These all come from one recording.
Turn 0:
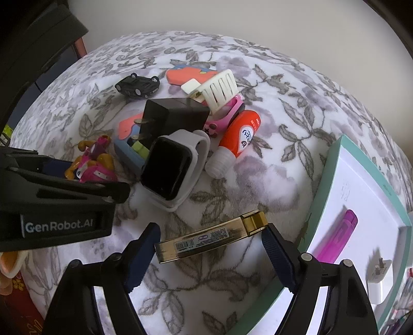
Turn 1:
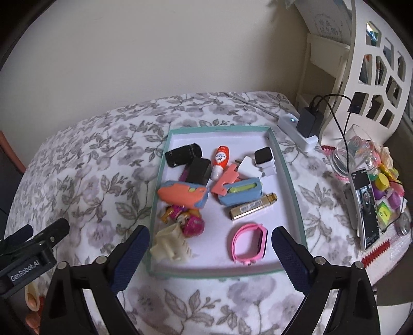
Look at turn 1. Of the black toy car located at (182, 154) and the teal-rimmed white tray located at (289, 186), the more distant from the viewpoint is the black toy car.
